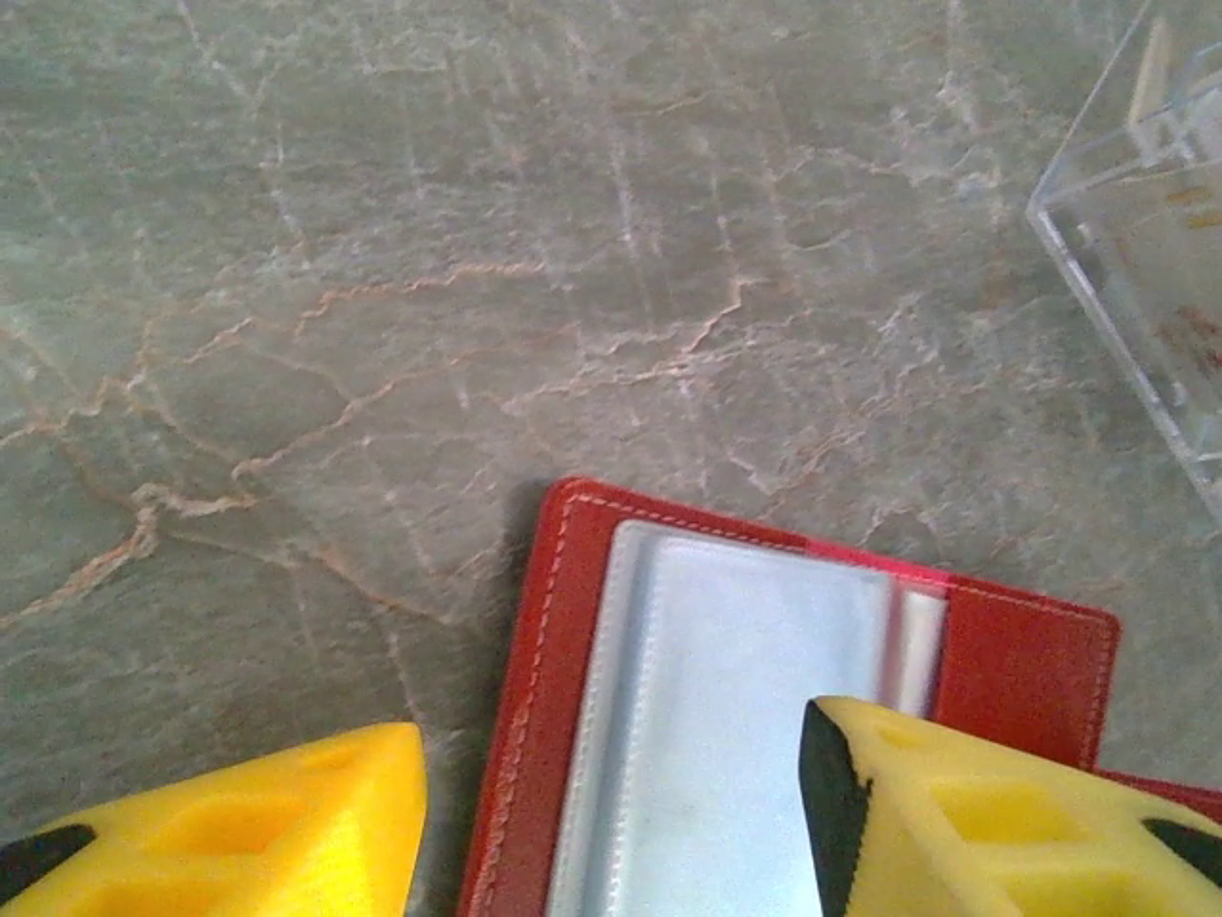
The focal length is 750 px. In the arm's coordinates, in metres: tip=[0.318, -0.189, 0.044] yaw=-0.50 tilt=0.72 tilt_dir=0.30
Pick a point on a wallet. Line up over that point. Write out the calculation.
Wallet: pixel (673, 619)
Going straight down, the gripper lands at: (525, 691)
Error right in the picture ≈ 0.026 m
Error up in the picture ≈ 0.009 m
Picture right, in the arm's axes = (cos(yaw), sin(yaw)) = (cos(-0.50), sin(-0.50)) = (0.878, -0.479)
Picture up, in the arm's axes = (-sin(yaw), cos(yaw)) = (0.479, 0.878)
Move = error right × picture right + error up × picture up = 0.026 × (0.878, -0.479) + 0.009 × (0.479, 0.878) = (0.027, -0.005) m
Target = tip + move = (0.318, -0.189) + (0.027, -0.005) = (0.345, -0.194) m
Length of the move = √(0.027² + (-0.005)²) = 0.027 m
Already lined up (within 0.02 m)? 0.027 ≥ 0.02, so no
